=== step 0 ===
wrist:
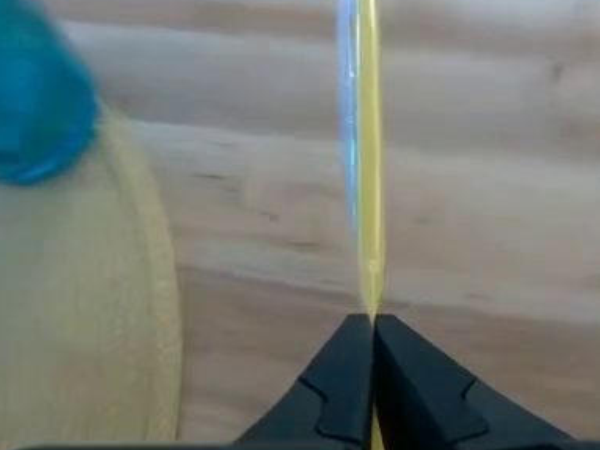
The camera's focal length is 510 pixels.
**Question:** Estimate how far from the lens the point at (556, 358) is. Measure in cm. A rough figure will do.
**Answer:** 18

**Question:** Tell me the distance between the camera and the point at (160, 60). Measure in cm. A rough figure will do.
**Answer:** 23

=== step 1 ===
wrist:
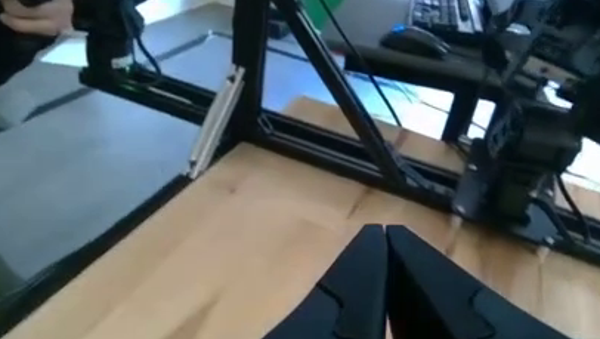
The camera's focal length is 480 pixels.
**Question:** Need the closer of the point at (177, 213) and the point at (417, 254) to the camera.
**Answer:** point at (417, 254)

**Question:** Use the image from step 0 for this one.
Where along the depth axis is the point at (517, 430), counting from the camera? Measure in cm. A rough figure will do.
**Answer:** 6

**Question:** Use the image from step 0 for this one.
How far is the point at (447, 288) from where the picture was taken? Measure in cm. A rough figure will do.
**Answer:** 19

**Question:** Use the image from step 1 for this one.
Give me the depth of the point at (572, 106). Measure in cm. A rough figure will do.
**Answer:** 35

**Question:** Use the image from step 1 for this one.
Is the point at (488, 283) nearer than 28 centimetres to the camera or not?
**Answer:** no

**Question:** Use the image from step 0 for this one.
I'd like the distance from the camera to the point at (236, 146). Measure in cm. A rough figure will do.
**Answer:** 21

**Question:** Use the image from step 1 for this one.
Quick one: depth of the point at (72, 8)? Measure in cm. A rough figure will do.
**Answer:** 64

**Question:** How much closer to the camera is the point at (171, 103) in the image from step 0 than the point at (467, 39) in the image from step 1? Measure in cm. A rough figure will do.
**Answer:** 73

